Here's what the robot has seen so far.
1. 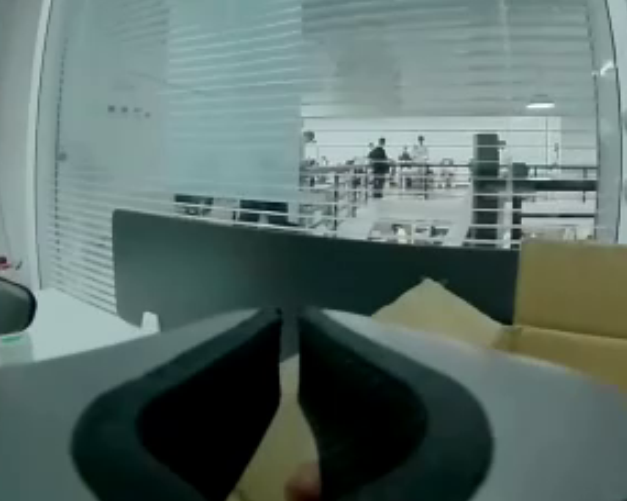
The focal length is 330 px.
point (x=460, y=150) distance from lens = 46.0 centimeters
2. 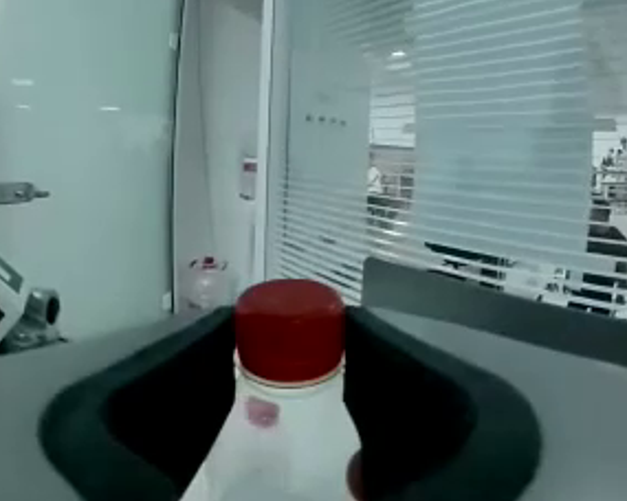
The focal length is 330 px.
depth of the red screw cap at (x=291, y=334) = 10.7 centimeters
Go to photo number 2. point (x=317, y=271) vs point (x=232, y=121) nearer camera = point (x=317, y=271)
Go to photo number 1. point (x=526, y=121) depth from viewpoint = 41.8 centimeters
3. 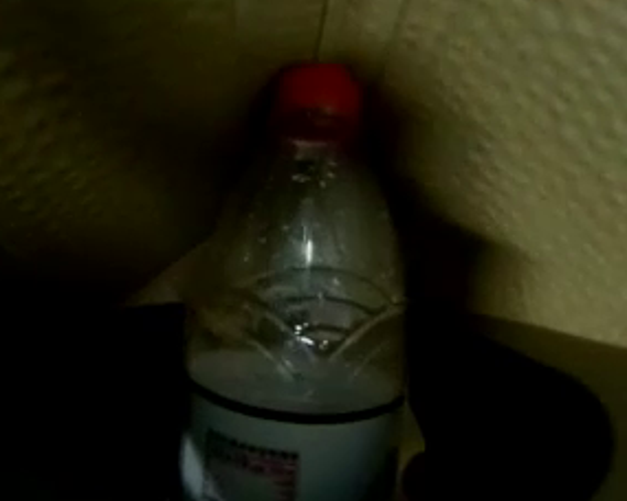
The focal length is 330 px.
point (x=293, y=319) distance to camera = 9.2 centimeters
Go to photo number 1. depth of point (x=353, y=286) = 48.8 centimeters
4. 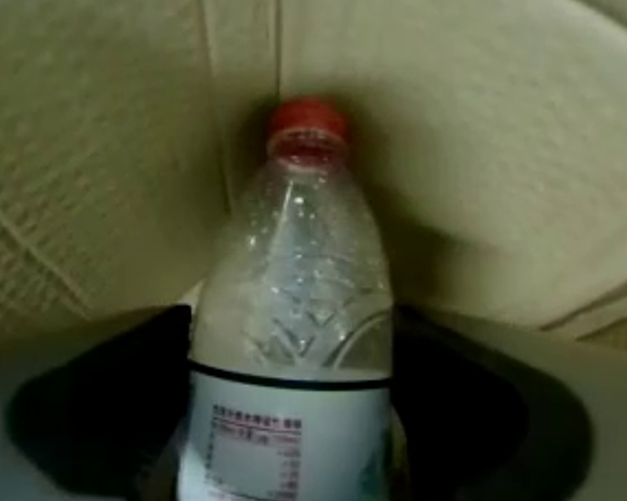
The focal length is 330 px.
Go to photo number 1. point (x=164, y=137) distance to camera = 61.4 centimeters
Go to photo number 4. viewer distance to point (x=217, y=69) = 10.2 centimeters
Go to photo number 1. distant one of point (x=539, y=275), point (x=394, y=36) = point (x=394, y=36)
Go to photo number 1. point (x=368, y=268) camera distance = 47.5 centimeters
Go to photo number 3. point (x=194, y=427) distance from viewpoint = 9.4 centimeters
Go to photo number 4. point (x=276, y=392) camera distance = 8.8 centimeters
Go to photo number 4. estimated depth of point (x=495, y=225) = 11.6 centimeters
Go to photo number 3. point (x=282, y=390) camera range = 9.1 centimeters
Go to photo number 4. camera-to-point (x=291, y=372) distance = 8.9 centimeters
